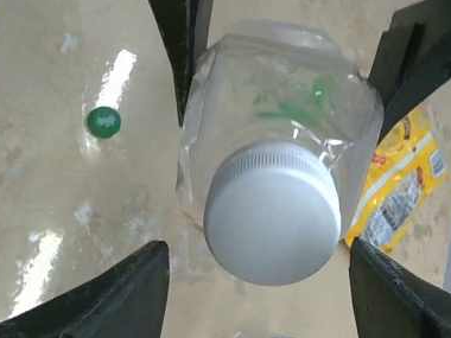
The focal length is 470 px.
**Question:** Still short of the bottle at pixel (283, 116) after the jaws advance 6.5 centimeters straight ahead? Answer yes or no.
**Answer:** no

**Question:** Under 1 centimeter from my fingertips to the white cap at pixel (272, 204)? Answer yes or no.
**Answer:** no

